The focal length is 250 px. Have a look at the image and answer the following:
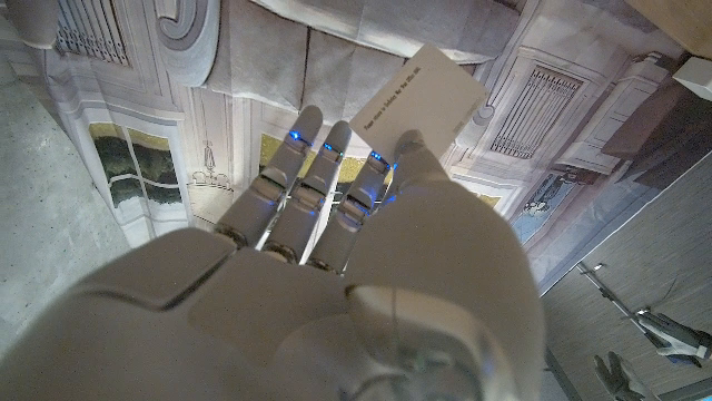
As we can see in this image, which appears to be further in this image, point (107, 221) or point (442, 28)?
point (107, 221)

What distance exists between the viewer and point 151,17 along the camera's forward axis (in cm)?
41.0

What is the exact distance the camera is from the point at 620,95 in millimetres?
592

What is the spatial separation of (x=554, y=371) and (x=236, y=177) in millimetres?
2402

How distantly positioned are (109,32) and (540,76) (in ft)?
2.705

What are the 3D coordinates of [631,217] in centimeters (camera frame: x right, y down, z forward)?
(93.5, 2.8, 84.6)

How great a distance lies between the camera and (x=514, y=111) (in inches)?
22.79

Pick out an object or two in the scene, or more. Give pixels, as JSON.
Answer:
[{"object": "card", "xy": [425, 99]}]

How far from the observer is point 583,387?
1.646 meters

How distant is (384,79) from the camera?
1.570ft

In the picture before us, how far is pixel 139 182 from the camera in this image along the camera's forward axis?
58.3 cm

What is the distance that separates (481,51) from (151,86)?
64.0cm

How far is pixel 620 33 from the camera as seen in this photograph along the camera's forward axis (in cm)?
50.5

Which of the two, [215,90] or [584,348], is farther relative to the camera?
[584,348]

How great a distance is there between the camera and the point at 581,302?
5.471ft

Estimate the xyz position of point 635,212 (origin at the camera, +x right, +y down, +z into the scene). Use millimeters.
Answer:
(934, 11, 832)

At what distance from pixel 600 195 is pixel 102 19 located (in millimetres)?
1268
